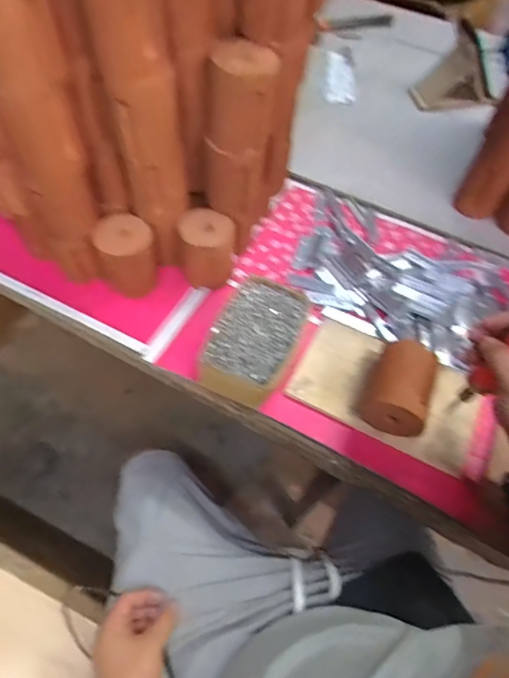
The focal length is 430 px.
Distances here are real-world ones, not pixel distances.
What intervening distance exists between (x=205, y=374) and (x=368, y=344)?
242 mm

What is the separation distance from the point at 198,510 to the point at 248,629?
187mm

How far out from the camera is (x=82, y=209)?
0.568 meters

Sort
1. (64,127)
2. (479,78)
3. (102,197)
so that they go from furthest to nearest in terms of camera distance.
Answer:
(479,78) > (102,197) > (64,127)

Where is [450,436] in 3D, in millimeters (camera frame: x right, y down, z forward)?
(256, 127, 570)

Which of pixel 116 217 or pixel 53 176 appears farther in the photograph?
pixel 116 217

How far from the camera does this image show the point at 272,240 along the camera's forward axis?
2.421 feet

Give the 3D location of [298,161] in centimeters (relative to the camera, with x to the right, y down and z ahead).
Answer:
(9.9, -39.9, 97.8)

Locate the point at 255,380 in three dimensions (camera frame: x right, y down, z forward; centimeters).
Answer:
(0.1, 5.2, 55.4)

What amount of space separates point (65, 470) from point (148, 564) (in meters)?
0.730

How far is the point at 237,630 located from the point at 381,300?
479 mm

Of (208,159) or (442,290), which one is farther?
(442,290)

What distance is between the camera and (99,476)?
1194 millimetres

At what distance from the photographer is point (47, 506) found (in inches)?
45.36

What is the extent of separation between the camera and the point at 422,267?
0.688 metres

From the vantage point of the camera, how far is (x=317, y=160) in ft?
3.067

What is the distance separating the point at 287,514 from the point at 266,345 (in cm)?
69.7

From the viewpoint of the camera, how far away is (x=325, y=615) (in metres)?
0.481

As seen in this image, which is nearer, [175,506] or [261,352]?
[261,352]

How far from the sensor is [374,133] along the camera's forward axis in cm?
115.4

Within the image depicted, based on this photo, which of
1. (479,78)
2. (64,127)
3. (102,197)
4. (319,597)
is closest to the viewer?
(64,127)

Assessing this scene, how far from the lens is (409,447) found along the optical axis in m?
0.560

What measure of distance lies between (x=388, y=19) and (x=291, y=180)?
496mm
